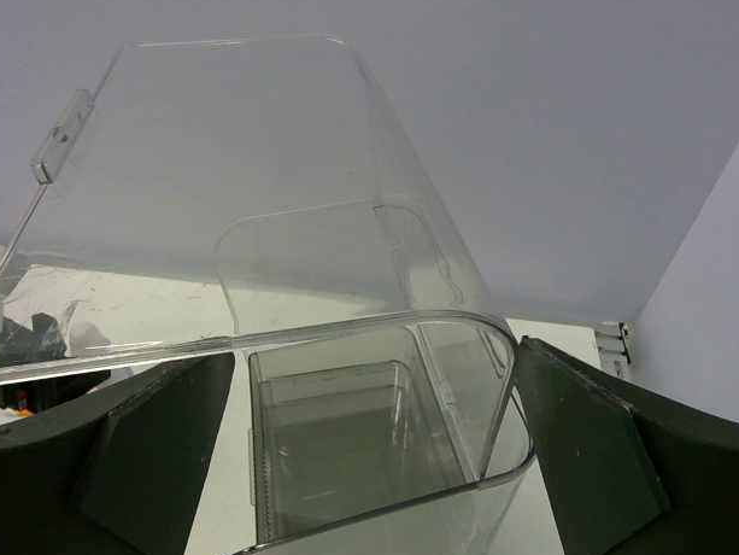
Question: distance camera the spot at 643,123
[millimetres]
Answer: 508 mm

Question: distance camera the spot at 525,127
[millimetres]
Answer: 531 mm

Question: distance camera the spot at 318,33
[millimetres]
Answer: 500 mm

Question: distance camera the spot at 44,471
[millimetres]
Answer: 67 mm

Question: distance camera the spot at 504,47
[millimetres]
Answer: 479 mm

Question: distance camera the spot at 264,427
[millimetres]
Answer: 498 mm

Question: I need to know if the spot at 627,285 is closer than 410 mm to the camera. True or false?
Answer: False

